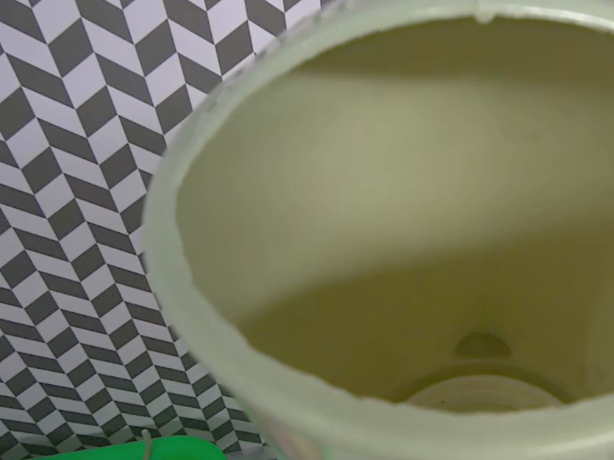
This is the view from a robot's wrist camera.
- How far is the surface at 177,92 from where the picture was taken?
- About 38.5 centimeters
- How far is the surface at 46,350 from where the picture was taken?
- About 51.0 centimeters
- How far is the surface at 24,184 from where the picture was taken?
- About 41.8 centimeters
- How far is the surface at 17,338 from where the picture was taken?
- About 49.9 centimeters
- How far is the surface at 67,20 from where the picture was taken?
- About 35.7 centimeters
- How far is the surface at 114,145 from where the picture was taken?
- About 40.6 centimeters
